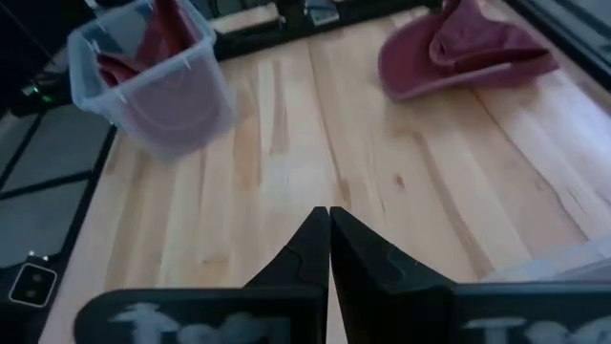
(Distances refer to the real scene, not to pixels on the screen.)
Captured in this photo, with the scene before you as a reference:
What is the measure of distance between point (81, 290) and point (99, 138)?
299mm

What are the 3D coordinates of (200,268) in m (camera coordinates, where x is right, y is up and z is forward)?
(-0.122, -0.114, 0.368)

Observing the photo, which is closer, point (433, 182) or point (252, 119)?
point (433, 182)

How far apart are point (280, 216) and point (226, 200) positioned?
8.4cm

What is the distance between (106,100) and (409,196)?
0.376 metres

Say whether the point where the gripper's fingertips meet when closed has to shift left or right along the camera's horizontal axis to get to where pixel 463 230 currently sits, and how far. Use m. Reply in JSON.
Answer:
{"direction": "right", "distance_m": 0.157}

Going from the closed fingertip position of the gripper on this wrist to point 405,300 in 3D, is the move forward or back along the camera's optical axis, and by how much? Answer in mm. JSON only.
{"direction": "back", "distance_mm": 61}

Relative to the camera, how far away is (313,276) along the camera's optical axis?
62 millimetres

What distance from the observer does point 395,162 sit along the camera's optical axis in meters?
0.395

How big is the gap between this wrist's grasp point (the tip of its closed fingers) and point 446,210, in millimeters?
276

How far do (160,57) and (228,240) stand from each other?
335 millimetres

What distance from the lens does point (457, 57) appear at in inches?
18.58

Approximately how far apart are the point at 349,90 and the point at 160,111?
0.282m

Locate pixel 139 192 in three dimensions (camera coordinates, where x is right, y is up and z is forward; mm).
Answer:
(-247, -31, 466)

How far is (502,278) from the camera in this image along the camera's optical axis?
0.948ft

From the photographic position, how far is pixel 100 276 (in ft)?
1.286

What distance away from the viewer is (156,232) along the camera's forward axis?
41.4 centimetres

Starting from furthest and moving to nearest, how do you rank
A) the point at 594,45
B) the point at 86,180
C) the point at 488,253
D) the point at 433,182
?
the point at 86,180
the point at 594,45
the point at 433,182
the point at 488,253

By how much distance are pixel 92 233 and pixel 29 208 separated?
160mm

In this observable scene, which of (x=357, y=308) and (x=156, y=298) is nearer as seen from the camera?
(x=156, y=298)

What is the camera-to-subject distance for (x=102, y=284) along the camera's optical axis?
38.5 cm

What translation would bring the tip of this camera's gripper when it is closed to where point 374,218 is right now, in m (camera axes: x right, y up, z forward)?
(0.071, -0.035, 0.246)

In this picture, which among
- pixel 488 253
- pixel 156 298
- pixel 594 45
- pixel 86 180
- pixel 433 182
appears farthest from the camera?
pixel 86 180

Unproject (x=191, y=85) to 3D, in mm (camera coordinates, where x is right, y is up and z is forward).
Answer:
(-150, 115, 414)

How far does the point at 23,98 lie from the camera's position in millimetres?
669

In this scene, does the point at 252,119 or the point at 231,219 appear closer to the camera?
the point at 231,219

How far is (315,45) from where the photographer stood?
0.594 metres
